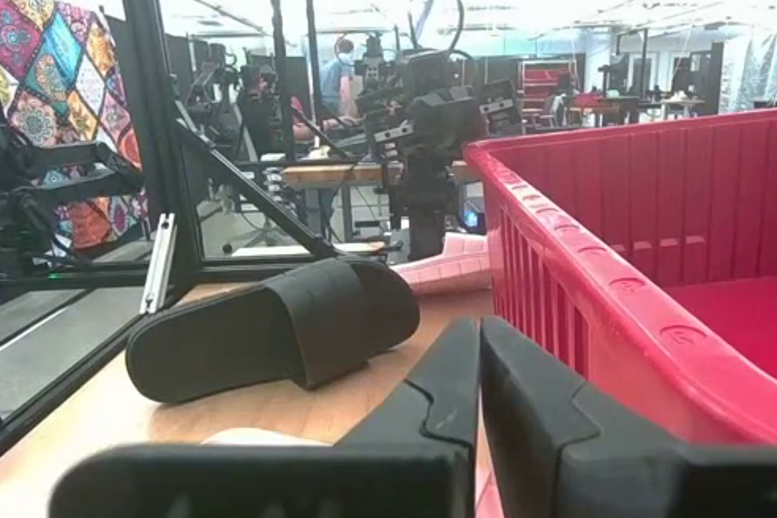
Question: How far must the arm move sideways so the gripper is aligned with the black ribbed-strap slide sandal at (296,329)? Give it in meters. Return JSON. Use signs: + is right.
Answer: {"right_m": -0.130}

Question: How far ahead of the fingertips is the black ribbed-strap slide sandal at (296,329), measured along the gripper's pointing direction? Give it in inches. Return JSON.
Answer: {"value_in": 11.8}

